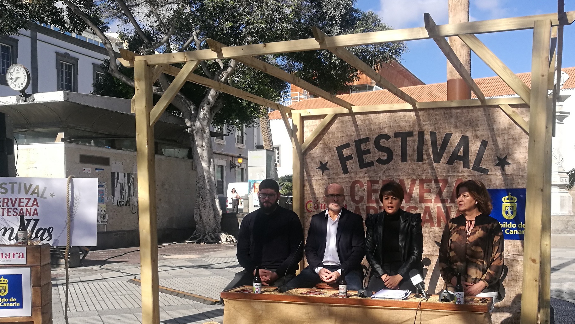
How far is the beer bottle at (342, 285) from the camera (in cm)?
471.5
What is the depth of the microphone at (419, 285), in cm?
497.3
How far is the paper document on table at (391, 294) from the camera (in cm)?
470.7
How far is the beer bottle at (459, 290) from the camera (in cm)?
435.5
